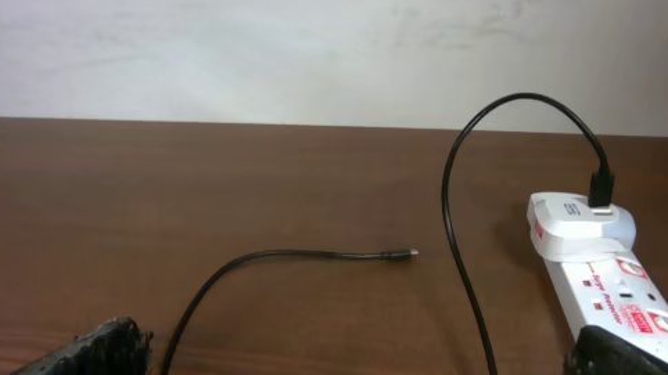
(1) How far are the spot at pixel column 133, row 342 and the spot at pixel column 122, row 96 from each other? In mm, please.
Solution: Around 629 millimeters
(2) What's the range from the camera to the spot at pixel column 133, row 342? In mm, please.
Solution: Around 94 millimeters
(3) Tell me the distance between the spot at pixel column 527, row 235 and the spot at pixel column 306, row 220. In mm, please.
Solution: Around 204 millimeters
